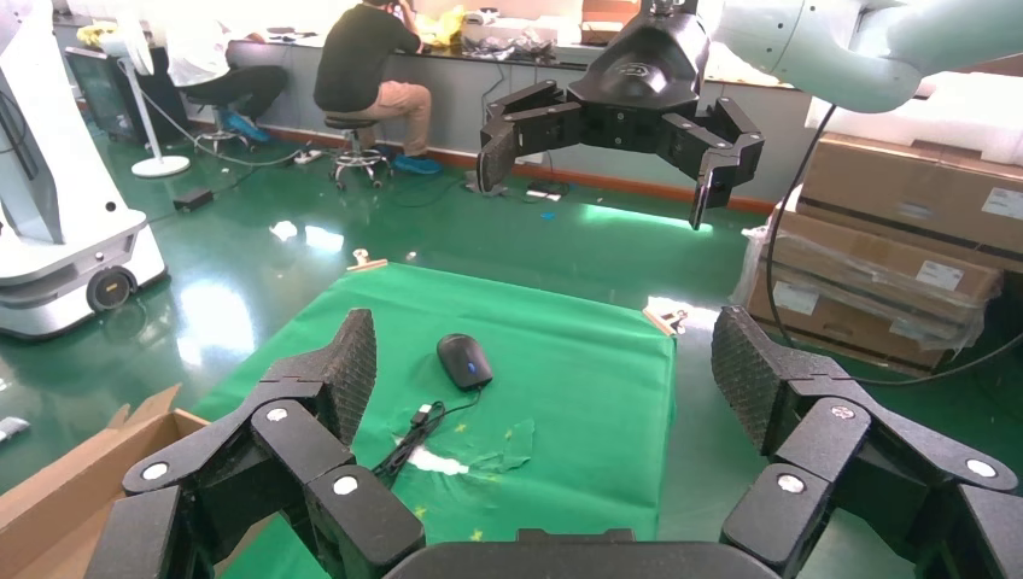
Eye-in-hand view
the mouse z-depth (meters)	0.73
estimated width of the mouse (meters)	0.06
